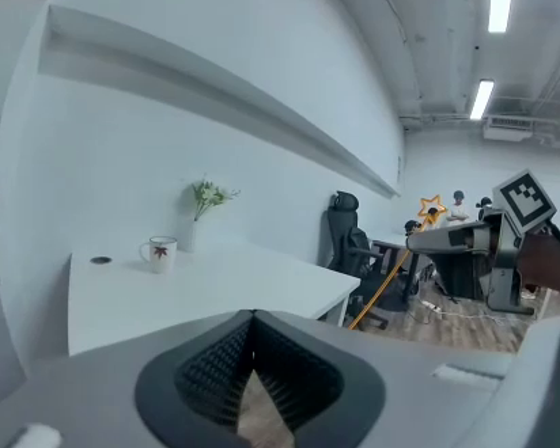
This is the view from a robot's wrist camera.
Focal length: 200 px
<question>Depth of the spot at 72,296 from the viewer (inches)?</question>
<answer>About 11.4 in.</answer>
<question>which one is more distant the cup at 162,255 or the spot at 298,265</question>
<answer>It would be the spot at 298,265.</answer>
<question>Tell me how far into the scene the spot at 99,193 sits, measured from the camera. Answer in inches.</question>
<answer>20.2 in or so.</answer>
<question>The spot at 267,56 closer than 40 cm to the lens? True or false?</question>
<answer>false</answer>
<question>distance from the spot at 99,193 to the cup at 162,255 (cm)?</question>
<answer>The distance is about 32.7 cm.</answer>
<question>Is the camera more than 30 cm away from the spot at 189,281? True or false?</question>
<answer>true</answer>
